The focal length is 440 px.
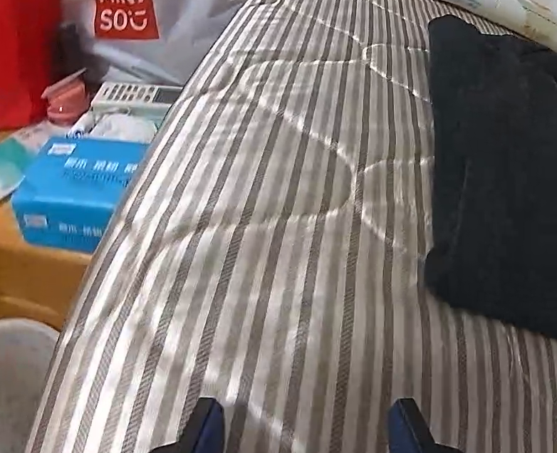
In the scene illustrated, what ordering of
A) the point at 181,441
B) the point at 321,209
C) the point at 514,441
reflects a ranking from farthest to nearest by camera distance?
the point at 321,209 → the point at 514,441 → the point at 181,441

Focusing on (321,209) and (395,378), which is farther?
(321,209)

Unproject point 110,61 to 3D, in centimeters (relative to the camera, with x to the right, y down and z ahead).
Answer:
(-20.0, -20.3, 47.6)

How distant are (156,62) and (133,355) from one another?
41.9 cm

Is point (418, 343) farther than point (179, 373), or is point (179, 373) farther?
point (418, 343)

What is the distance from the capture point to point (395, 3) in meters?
0.402

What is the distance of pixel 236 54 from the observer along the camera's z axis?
0.896 feet

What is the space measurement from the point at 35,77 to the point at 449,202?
1.458 ft

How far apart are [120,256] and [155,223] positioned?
21mm

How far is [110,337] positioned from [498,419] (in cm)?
14.4

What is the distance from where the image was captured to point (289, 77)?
0.858ft

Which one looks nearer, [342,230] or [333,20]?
[342,230]

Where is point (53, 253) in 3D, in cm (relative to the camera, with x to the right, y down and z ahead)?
(-19.8, 1.7, 35.2)

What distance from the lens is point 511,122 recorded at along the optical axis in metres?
0.240

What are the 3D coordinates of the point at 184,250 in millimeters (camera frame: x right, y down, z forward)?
(-36, 9, 166)

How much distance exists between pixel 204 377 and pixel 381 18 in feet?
1.146

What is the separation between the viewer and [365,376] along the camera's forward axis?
0.142 m

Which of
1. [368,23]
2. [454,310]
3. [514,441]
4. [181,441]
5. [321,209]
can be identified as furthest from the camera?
[368,23]

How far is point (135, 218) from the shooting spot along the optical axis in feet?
0.570

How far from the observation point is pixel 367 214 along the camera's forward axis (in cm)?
19.4

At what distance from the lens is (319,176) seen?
20.5 cm

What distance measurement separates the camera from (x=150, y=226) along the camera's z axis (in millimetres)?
172

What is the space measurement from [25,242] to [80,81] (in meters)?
0.213
